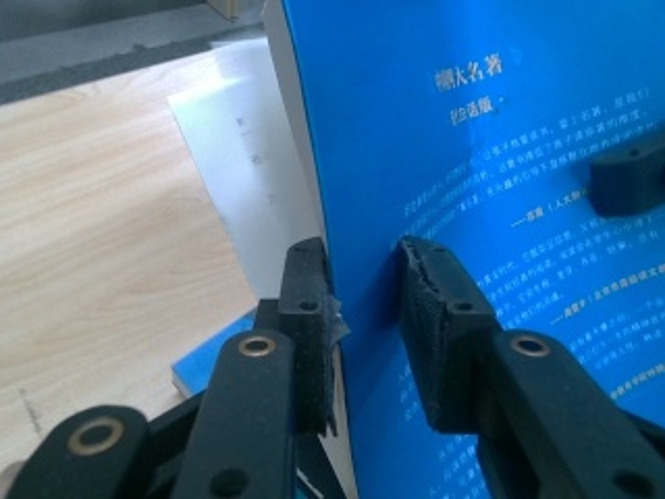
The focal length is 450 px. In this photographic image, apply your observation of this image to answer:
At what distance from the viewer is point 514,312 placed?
152mm

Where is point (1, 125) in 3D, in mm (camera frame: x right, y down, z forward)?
(-286, -107, 377)

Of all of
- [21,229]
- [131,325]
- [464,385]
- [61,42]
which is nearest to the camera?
[464,385]

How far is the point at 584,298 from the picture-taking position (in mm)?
167

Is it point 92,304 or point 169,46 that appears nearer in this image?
point 92,304

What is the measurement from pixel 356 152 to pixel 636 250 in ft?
0.43

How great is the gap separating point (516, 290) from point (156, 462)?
125 millimetres

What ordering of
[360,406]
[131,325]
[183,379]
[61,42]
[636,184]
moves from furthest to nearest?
[61,42], [131,325], [183,379], [636,184], [360,406]

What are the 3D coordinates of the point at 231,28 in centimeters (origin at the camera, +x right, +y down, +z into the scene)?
(-37.6, -82.3, 165.9)

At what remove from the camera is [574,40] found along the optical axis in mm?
152

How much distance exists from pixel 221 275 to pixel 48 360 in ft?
0.40

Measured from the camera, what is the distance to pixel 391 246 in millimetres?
108

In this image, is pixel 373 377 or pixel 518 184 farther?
pixel 518 184

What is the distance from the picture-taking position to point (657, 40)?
15.8 cm

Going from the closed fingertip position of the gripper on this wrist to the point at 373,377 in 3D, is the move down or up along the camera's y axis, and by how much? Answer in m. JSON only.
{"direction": "down", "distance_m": 0.022}

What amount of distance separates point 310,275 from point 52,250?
0.983 ft

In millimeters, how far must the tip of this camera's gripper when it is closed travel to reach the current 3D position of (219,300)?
226

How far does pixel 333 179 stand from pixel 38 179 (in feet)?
1.15

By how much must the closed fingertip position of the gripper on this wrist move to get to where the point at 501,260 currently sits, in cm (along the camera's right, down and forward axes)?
(4.8, -0.4, 3.3)

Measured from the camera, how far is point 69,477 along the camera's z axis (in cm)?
5.0

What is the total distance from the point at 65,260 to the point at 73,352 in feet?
0.24

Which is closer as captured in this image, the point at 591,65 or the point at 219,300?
the point at 591,65

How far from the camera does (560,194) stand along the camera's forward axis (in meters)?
0.16

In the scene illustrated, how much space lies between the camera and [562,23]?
15.0 cm

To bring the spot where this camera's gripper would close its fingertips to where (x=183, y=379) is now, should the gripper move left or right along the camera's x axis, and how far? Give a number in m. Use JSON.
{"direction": "left", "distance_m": 0.089}

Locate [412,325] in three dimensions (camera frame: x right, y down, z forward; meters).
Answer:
(0.016, 0.015, 0.092)

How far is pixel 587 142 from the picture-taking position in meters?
0.16
